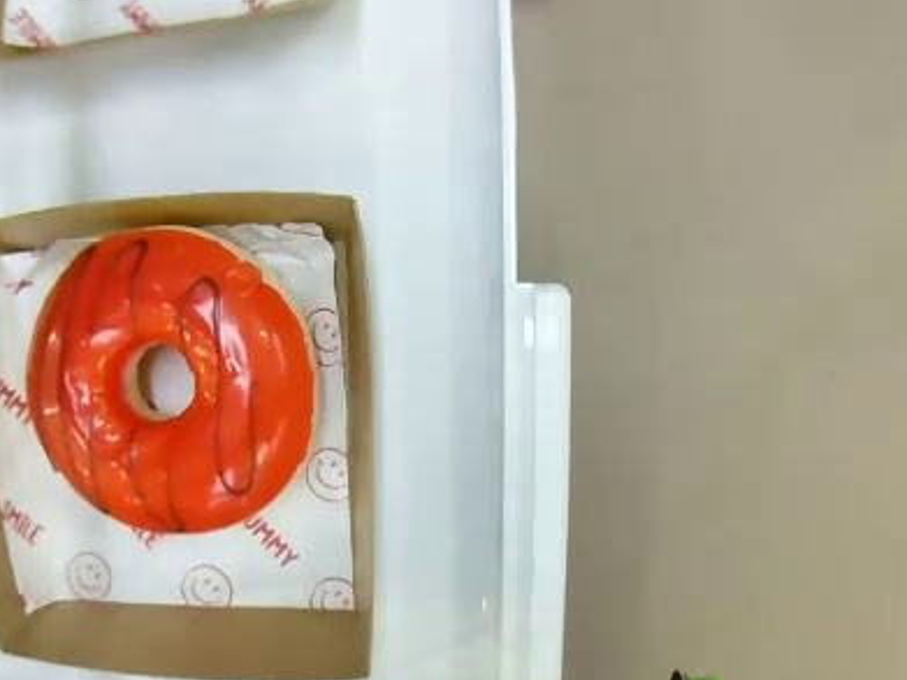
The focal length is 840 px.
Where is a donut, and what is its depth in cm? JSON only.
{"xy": [142, 293], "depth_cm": 22.7}
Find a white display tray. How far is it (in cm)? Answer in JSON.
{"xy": [379, 96], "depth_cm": 24.4}
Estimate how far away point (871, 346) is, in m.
0.239
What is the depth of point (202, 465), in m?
0.237
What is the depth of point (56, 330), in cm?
23.5
